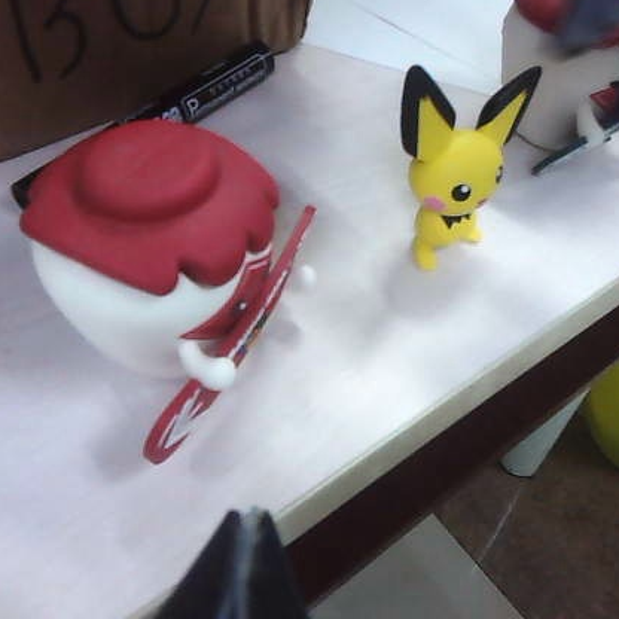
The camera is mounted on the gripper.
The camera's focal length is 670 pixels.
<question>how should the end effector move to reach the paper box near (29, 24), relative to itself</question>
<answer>left: 10.0 cm, up: 3.5 cm and forward: 19.9 cm</answer>
